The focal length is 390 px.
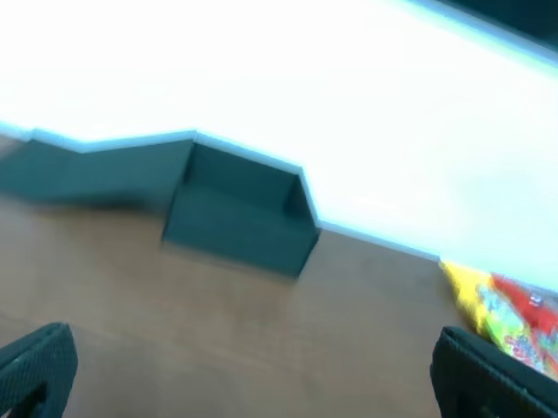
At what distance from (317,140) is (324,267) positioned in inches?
8.51

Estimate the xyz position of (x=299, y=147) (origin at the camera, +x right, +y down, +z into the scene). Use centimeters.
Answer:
(3.3, -10.3, 66.2)

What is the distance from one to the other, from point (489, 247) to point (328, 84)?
0.465 meters

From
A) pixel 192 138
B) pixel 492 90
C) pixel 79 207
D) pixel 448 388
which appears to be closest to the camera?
pixel 448 388

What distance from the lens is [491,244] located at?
2.593 feet

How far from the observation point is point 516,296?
0.670 metres

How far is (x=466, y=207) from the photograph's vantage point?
29.46 inches

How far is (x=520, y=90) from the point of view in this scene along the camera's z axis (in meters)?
0.657

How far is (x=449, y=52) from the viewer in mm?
615

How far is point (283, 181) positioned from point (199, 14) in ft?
0.895

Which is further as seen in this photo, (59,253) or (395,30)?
(395,30)

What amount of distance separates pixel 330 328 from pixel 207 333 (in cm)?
15.5

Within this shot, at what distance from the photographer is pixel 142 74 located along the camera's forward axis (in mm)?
580

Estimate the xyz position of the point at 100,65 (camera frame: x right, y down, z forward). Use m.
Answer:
(-0.270, -0.217, 0.566)

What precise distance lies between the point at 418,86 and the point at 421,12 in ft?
0.355

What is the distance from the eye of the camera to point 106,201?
510mm

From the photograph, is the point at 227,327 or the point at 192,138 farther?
the point at 192,138

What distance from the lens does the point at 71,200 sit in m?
0.470

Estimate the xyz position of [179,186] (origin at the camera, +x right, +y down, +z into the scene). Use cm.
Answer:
(-11.6, -2.6, 44.6)

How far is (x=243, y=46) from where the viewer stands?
0.579 m

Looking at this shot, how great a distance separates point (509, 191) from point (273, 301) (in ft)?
1.741

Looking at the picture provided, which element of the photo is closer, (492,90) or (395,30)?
(395,30)

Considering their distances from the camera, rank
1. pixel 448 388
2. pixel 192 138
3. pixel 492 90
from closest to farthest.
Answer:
1. pixel 448 388
2. pixel 192 138
3. pixel 492 90
